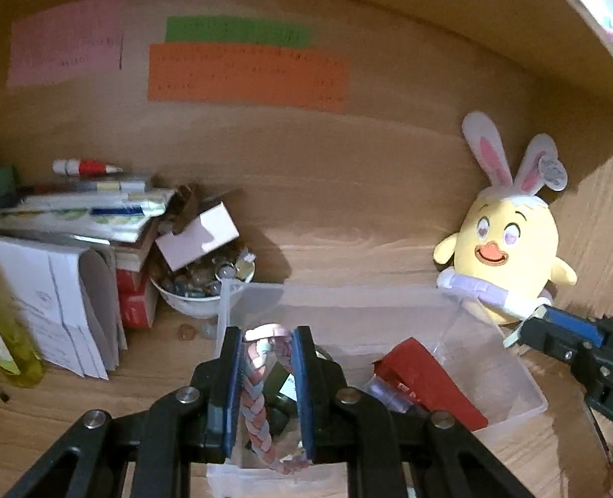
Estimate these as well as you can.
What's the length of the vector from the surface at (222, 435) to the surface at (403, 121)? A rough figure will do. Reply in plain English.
The distance separating the surface at (222, 435) and the surface at (403, 121) is roughly 36 centimetres.

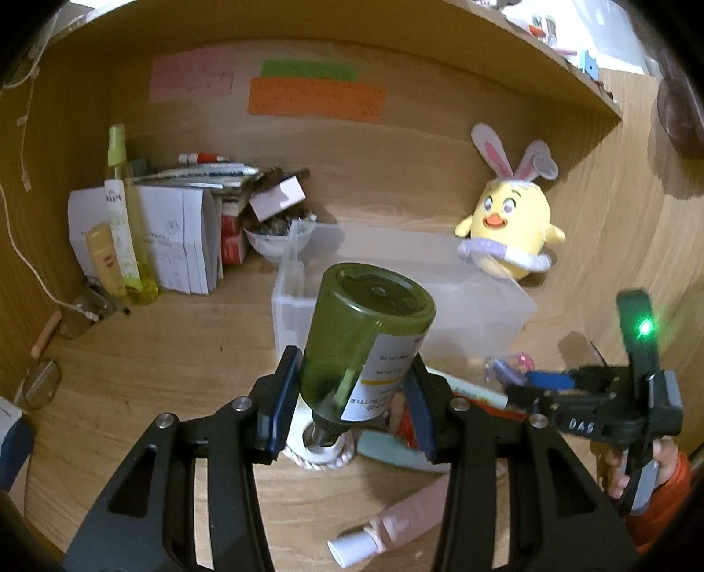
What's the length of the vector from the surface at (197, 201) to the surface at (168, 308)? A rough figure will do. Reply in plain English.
The distance separating the surface at (197, 201) and the surface at (168, 308) is roughly 13 centimetres.

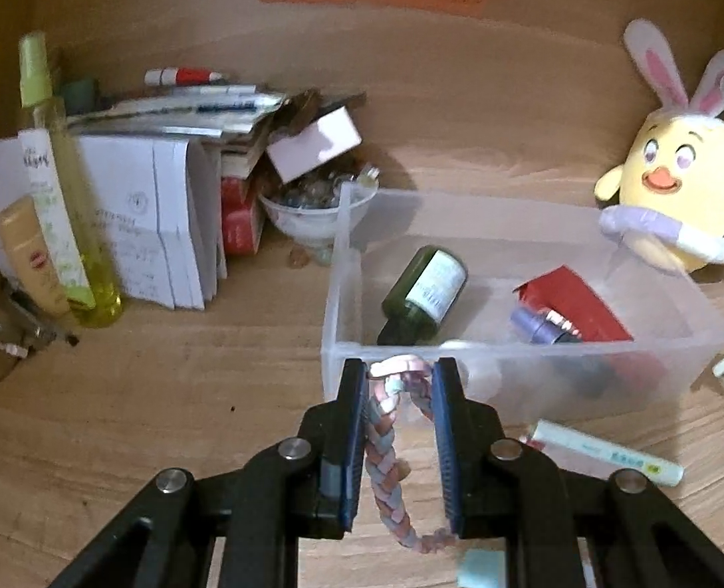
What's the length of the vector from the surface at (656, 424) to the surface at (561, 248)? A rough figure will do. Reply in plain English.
The distance separating the surface at (656, 424) and the surface at (561, 248) is roughly 17 centimetres.

